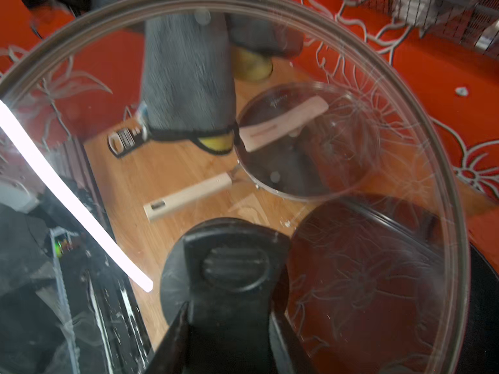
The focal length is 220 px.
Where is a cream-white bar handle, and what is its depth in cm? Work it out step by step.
Location: (159, 207)
Edge pixels: (145, 213), (231, 179)
Size in the image = √((231 − 145)² + (213 − 179)²) = 92 px
Real size ≈ 16.8 cm
Distance = focal length × real size ÷ size in the image = 220 × 16.8 ÷ 92 = 40.2 cm
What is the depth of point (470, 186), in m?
0.471
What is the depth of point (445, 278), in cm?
14.6
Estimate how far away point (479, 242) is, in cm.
35.7
